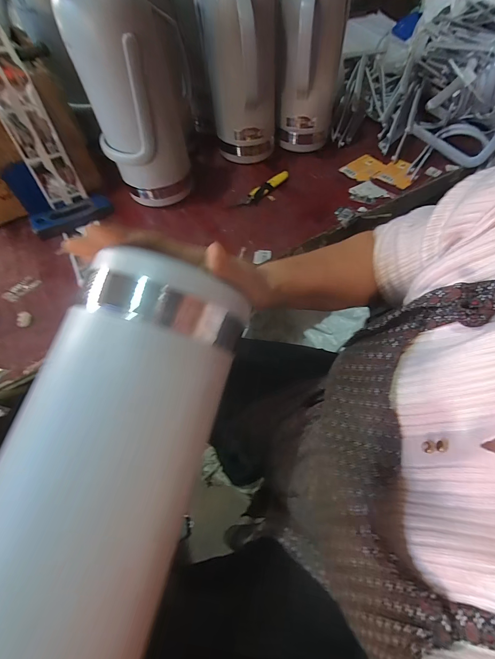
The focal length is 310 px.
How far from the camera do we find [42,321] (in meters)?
0.495

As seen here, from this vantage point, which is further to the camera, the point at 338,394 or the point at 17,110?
the point at 17,110

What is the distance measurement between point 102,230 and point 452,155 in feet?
2.569

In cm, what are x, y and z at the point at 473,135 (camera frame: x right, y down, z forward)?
(52.8, -45.6, 62.5)

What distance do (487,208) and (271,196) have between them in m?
0.477

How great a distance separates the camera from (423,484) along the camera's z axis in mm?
212

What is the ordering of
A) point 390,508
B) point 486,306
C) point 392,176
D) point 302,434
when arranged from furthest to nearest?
point 392,176 → point 302,434 → point 390,508 → point 486,306

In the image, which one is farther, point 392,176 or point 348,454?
point 392,176

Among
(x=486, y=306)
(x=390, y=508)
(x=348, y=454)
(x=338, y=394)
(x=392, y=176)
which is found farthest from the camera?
(x=392, y=176)

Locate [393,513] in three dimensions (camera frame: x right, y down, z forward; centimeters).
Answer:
(10.2, 12.4, 21.8)

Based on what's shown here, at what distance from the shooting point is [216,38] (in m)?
0.517

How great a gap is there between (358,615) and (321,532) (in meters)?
0.055

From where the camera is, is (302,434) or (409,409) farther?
(302,434)

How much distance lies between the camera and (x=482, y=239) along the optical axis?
0.625 ft

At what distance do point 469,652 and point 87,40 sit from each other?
693 millimetres

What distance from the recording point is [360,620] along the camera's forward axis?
0.795 ft

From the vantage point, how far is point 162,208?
2.011 ft

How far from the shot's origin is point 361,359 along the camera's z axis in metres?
0.289

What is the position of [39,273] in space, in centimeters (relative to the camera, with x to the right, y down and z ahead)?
(-35.2, -10.2, 54.6)

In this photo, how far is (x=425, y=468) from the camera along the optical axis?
211 millimetres

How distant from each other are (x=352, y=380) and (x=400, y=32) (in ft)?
4.504

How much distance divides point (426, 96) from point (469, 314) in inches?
33.87

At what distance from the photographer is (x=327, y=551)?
275mm
